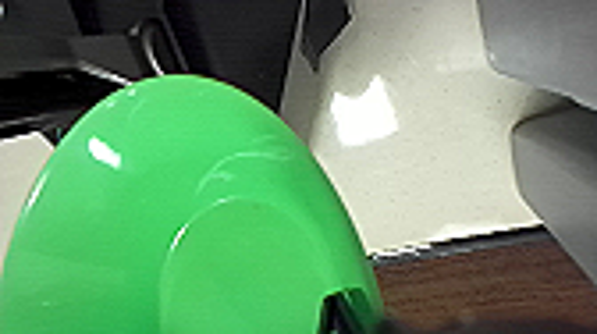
Q: i need the depth for the light green bowl at column 179, row 222
A: Approximately 0.190m.
Q: point column 389, row 204 further than 0.5m from cam
A: Yes.
Q: Not the pixel distance, the real one: how far is point column 332, row 286 from the light green bowl at column 179, row 222?
A: Approximately 0.098m.
Q: Can you tell how far point column 403, row 303 is from the camera?
A: Approximately 0.888m.
Q: How far into the scene is point column 332, row 286, counting from the camera?
A: Approximately 0.148m.
Q: Report the depth value at point column 481, row 104.
A: Approximately 0.707m.
